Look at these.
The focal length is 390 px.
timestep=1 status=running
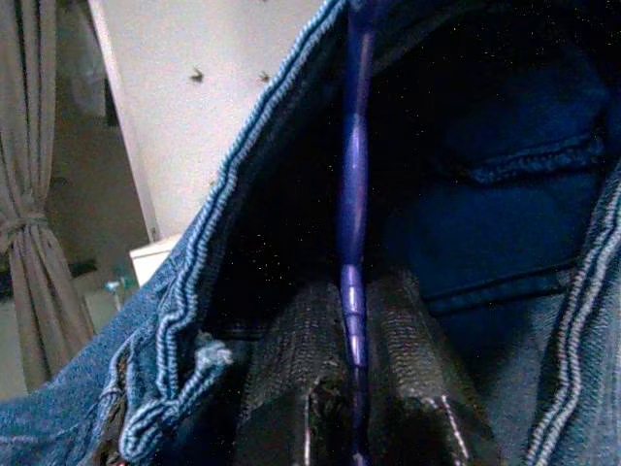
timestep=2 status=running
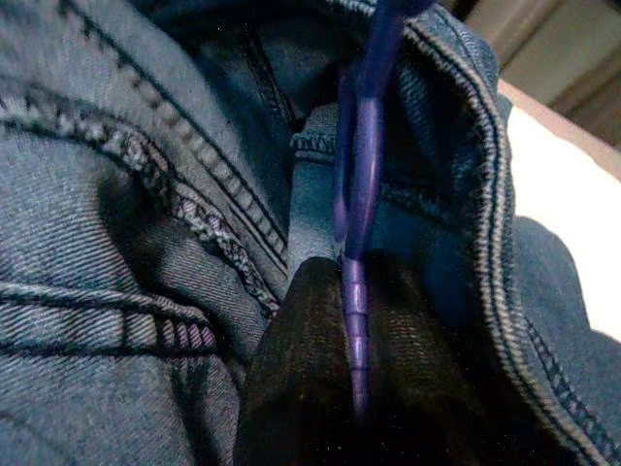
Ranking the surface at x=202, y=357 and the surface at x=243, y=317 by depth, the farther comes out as the surface at x=243, y=317.
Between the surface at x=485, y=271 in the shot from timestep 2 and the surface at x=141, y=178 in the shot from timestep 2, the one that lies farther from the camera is the surface at x=141, y=178 in the shot from timestep 2.
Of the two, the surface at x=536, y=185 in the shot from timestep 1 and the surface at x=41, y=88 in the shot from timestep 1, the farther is the surface at x=41, y=88 in the shot from timestep 1.
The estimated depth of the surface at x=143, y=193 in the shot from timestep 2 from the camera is 3.5 inches.
